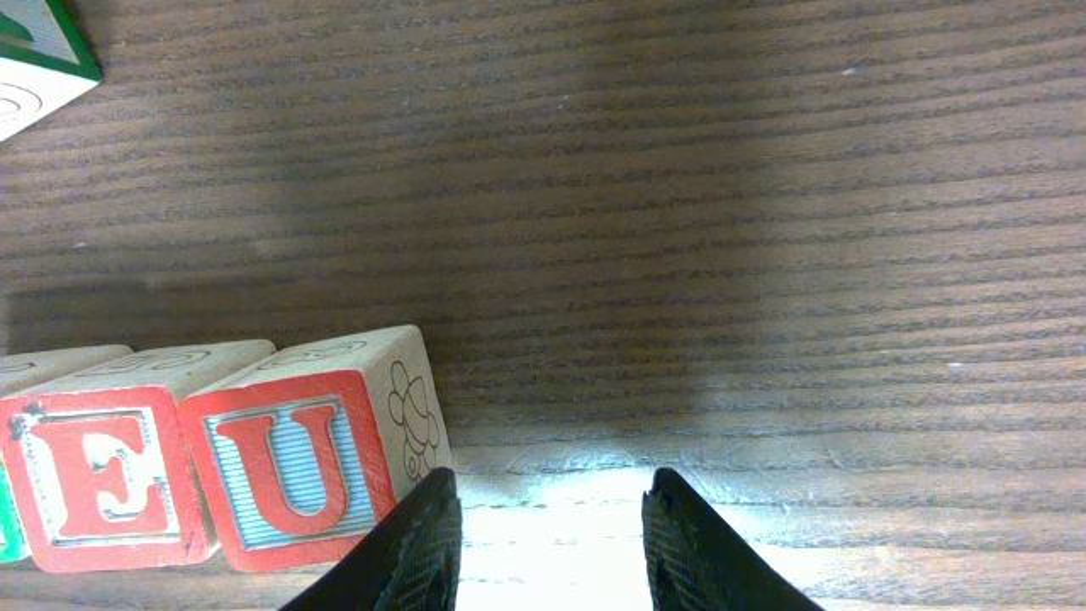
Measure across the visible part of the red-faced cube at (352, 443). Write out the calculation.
Real span ≈ 4.1 cm
Opposite edges: (201, 483), (442, 420)
Span in the image = √((442 - 201)² + (483 - 420)²) = 249 px
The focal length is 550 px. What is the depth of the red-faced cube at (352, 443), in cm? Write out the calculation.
Depth = focal length · real span / span in the image = 550 · 4.1 / 249 = 9.1 cm
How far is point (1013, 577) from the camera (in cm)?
11.1
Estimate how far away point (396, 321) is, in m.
0.11
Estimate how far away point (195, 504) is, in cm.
8.5
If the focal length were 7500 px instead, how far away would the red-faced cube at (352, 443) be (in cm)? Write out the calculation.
Depth = focal length · real span / span in the image = 7500 · 4.1 / 249 = 123.5 cm
